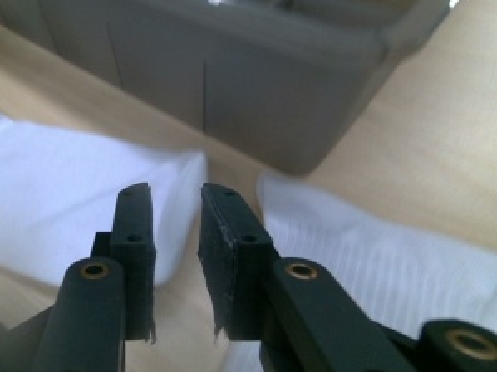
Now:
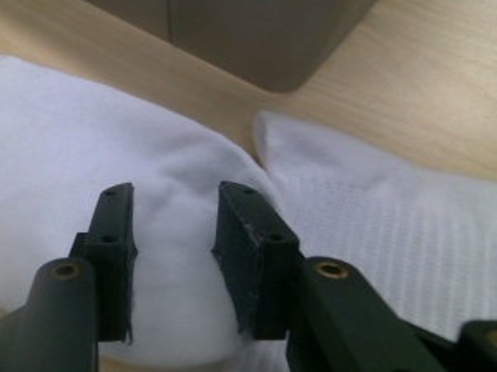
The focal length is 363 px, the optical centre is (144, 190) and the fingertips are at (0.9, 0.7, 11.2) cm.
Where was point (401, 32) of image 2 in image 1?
[393, 125]
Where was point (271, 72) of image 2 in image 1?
[288, 157]
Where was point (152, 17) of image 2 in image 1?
[189, 112]
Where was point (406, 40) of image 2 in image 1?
[398, 132]
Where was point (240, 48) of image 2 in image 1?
[262, 141]
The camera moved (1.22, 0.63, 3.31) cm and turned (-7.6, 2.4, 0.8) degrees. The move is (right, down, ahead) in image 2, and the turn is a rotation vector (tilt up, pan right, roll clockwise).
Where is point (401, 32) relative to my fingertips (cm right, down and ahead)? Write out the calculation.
In image 1: (393, 125)
Lens distortion: small
With the camera's turn undone = (393, 125) rotated by (7.6, -2.4, -0.8) degrees = (378, 73)
Disparity in y = 73 − 32 = 41 px
Pixels from centre = 73 − 190 = -117 px
Depth = (focal length × move down − pixels from centre × move ahead) ÷ disparity = (363 × 0.63 − (-117) × 3.31) ÷ 41 = (228.69 − (-387.27)) ÷ 41 = 615.96 ÷ 41 = 15.0 cm
Right of the camera ≈ 10.8 cm
Down from the camera ≈ -6.6 cm
From the fingertips = (right, down, depth) − fingertips = (10.8, -6.6, 15.0) − (0.9, 0.7, 11.2) = (9.9, -7.3, 3.8) cm
Would closing now pinch that exact spot? no
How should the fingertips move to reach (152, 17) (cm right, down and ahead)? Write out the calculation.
In image 1: (189, 112)
Lens distortion: small
With the camera's turn undone = (189, 112) rotated by (7.6, -2.4, -0.8) degrees = (174, 60)
Disparity in y = 60 − 17 = 43 px
Pixels from centre = 60 − 190 = -130 px
Depth = (focal length × move down − pixels from centre × move ahead) ÷ disparity = (363 × 0.63 − (-130) × 3.31) ÷ 43 = (228.69 − (-430.3)) ÷ 43 = 658.99 ÷ 43 = 15.3 cm
Right of the camera = (x − centre x) × depth ÷ focal length = (152 − 144) × 15.3 ÷ 363 = 0.3 cm
Down from the camera = (y − centre y) × depth ÷ focal length = (17 − 190) × 15.3 ÷ 363 = -7.3 cm
From the fingertips = (right, down, depth) − fingertips = (0.3, -7.3, 15.3) − (0.9, 0.7, 11.2) = (-0.6, -8.0, 4.1) cm
Would closing now pinch that exact spot? no
